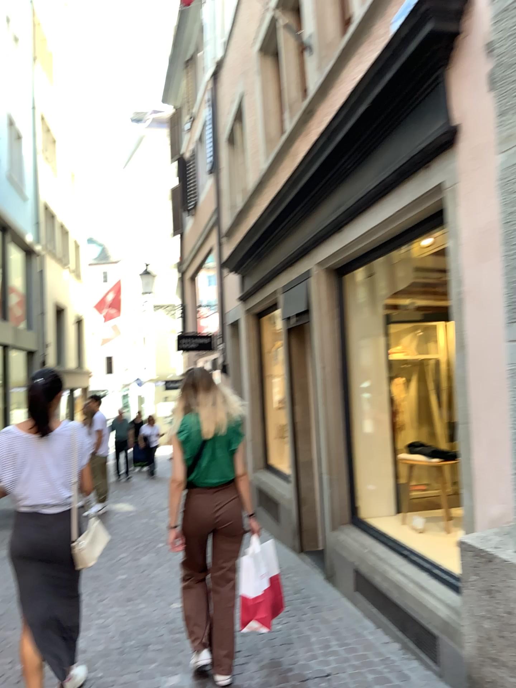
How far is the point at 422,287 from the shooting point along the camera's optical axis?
4781 mm

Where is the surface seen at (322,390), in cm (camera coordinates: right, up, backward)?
(50, -38, -455)

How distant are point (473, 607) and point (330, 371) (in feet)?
8.01

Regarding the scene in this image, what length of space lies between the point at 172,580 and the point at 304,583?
112 centimetres

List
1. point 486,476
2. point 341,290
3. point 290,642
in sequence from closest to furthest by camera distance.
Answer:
point 486,476 → point 290,642 → point 341,290

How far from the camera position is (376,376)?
15.0 feet

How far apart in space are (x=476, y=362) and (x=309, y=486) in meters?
2.67

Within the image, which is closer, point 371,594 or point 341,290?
point 371,594

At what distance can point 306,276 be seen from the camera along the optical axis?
187 inches

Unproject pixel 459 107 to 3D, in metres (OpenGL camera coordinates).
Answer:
(0.89, 1.04, -2.56)

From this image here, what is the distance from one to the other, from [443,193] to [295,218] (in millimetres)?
2195

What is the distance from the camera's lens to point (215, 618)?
9.97ft

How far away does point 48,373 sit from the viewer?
2.79 metres

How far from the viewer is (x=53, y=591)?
112 inches

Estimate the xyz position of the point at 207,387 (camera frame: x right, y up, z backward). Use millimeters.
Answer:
(-287, -248, -3168)

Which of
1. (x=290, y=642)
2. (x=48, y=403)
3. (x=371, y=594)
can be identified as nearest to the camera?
(x=48, y=403)

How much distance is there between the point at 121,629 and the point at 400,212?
10.5 feet

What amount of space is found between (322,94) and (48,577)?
3.75 metres

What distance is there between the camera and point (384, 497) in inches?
178

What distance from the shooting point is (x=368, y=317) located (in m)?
4.60

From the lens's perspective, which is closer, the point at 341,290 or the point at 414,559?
the point at 414,559

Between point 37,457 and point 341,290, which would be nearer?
point 37,457

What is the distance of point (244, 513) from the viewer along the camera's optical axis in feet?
10.3
